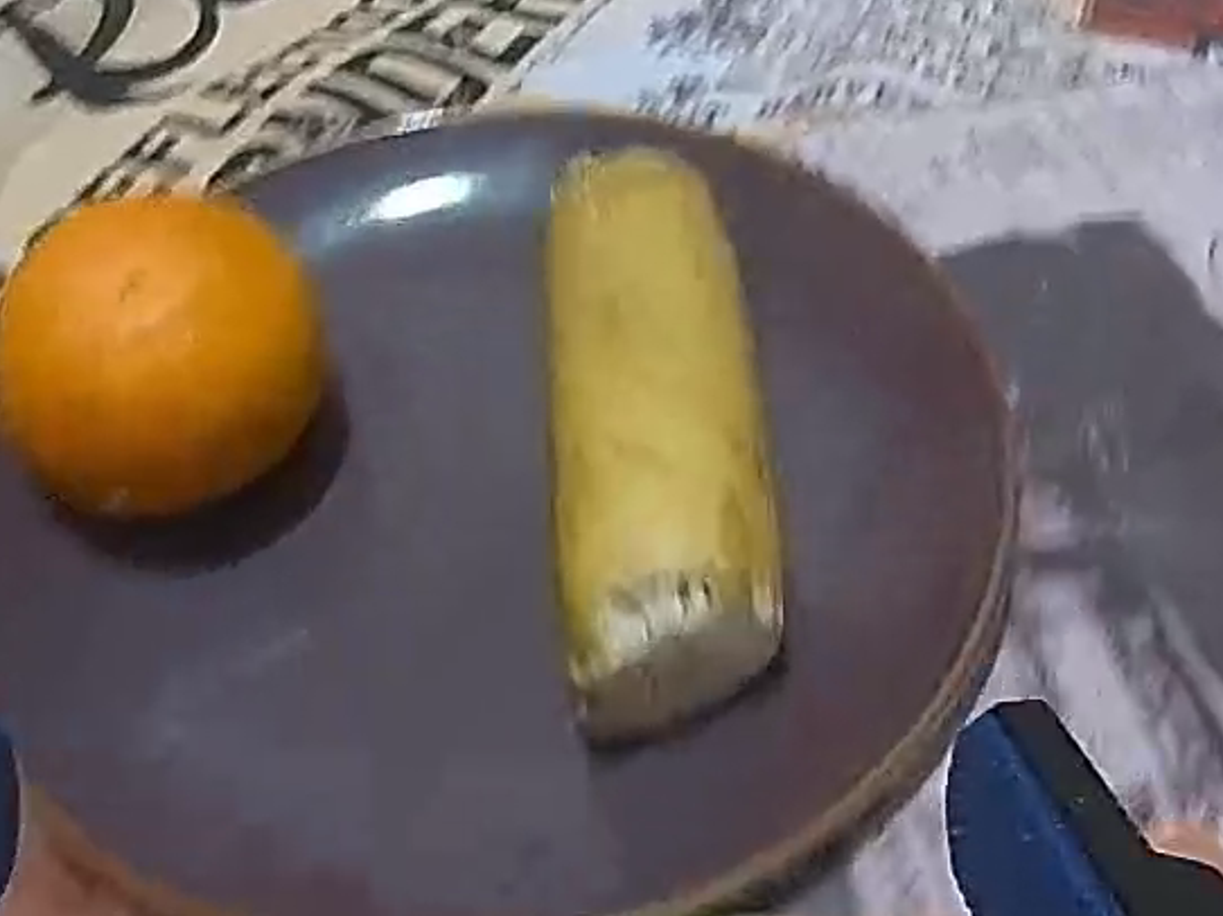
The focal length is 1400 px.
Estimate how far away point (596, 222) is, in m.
0.261
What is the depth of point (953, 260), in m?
0.283
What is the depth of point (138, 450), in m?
0.238
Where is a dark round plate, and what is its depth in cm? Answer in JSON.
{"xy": [294, 709], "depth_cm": 23.3}
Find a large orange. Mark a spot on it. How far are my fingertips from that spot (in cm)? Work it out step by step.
Where the fingertips would meet: at (488, 756), depth ≈ 12.9 cm
Large orange: at (156, 353), depth ≈ 23.7 cm
Ahead = object depth - fingertip depth = 23.7 - 12.9 = 10.8 cm
Right of the fingertips ≈ -5.6 cm
Down from the fingertips ≈ -4.0 cm
Total distance = √(ahead² + right² + down²) = √(10.8² + (-5.6)² + (-4.0)²) = 12.8 cm
